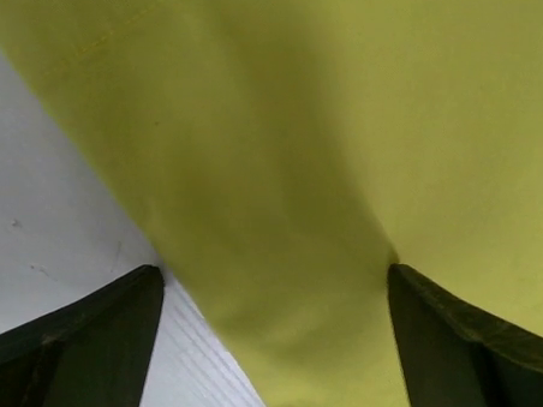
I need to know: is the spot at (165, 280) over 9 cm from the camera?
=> yes
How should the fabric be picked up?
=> Pinch a fold gently and lift.
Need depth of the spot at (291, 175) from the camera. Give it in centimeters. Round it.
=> 14 cm
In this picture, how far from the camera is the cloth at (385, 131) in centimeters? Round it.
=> 14 cm
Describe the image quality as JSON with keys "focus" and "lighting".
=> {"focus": "slightly soft", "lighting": "dim, with soft shadows"}
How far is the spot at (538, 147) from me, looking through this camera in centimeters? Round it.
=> 14 cm
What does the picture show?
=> Two dark gripper fingers are over a yellow-green piece of fabric lying on a pale surface.
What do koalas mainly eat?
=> Eucalyptus leaves
